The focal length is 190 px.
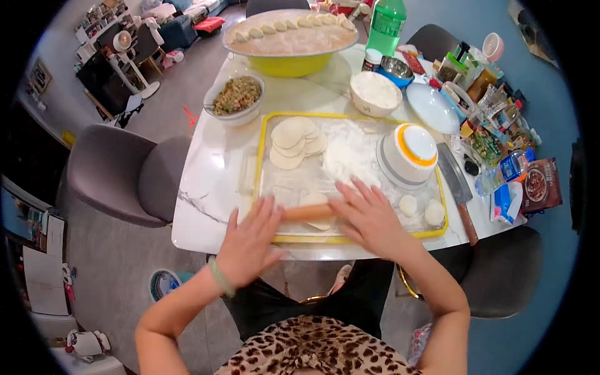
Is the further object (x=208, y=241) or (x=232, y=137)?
(x=232, y=137)

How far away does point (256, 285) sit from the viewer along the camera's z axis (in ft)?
1.825

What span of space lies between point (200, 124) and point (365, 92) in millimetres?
437

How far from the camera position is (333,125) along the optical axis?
42.2 cm

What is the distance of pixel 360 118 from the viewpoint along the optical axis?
1.416 feet

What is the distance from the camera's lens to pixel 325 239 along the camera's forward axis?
0.338m

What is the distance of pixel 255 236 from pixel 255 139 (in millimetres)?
231

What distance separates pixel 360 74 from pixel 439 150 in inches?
11.95

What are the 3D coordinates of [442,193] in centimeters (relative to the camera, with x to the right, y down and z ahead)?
(36.1, 1.6, 35.6)

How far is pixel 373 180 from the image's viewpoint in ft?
1.218

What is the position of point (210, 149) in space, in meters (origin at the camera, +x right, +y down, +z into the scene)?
(-0.201, -0.090, 0.438)

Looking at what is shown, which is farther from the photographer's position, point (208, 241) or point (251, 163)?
point (251, 163)

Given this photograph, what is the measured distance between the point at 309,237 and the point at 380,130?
0.997 ft

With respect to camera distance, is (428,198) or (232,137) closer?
(428,198)

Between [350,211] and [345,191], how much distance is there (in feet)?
0.121

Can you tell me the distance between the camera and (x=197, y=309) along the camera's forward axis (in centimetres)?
25.0

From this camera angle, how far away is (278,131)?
41.6 centimetres

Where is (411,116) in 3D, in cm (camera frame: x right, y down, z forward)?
(33.3, -19.7, 43.5)

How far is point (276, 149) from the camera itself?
1.316 ft

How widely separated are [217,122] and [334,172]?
32.6 cm

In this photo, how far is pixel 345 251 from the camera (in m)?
0.338
